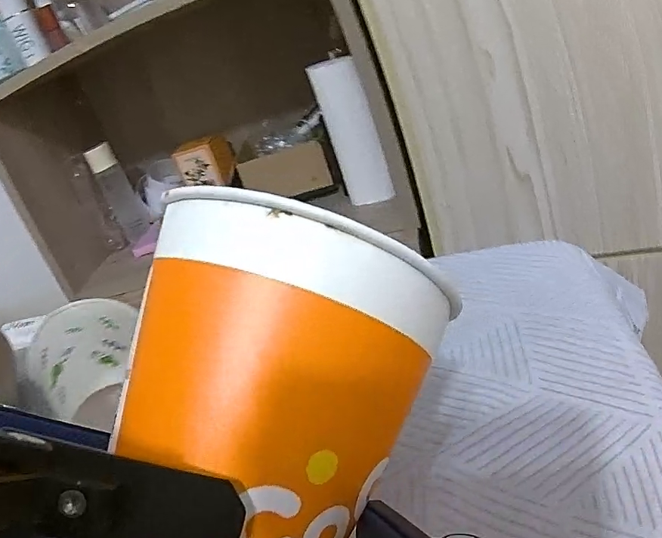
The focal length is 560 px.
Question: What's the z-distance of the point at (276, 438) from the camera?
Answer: 10.9cm

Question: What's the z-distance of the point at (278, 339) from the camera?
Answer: 11.1cm

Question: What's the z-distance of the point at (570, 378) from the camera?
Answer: 23.3cm

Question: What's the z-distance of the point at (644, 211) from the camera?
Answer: 51.7cm

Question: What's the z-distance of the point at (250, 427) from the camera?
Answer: 10.9cm

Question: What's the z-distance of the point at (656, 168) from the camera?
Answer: 49.4cm

